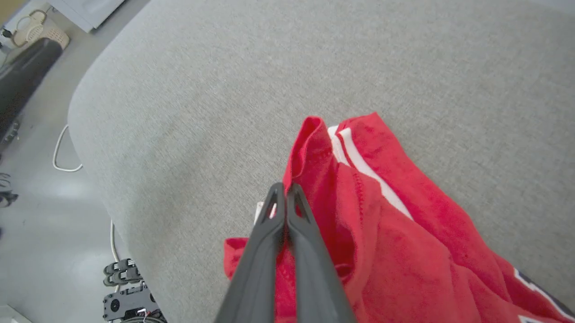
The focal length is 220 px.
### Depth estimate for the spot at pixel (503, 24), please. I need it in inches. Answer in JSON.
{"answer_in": 7.7}

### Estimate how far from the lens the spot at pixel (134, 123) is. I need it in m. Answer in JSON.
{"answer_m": 0.276}

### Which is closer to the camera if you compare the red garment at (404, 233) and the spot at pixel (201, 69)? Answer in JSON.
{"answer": "red garment at (404, 233)"}

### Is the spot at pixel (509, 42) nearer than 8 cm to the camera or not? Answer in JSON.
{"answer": false}

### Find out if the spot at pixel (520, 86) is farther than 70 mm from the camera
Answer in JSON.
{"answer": true}

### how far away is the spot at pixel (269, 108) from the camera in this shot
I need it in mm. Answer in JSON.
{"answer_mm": 219}

